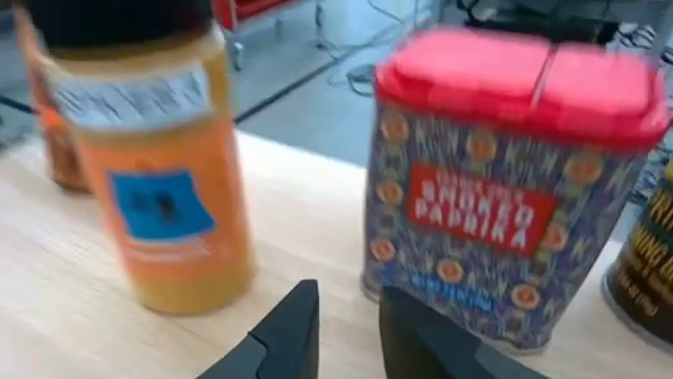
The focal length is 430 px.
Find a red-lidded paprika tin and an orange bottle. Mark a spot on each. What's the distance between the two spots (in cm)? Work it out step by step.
Red-lidded paprika tin: at (508, 186), depth ≈ 9.8 cm
Orange bottle: at (143, 159), depth ≈ 11.1 cm
Offset in the image plane ≈ 8.9 cm
Depth offset = 11.1 − 9.8 = 1.3 cm
Straight-line distance = √(offset in the image plane² + depth offset²) = √(8.9² + 1.3²) = 9.0 cm
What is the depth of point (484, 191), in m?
0.101
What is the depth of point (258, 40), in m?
3.271
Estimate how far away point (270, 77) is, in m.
2.688
